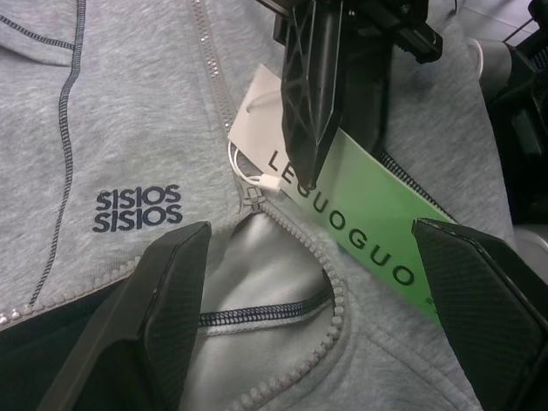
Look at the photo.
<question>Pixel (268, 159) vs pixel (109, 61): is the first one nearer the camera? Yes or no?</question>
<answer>yes</answer>
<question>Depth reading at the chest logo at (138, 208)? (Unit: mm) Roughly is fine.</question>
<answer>about 177 mm</answer>
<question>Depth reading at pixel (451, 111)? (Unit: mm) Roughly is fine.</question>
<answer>about 198 mm</answer>
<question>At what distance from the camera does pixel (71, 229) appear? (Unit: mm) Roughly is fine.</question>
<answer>about 176 mm</answer>
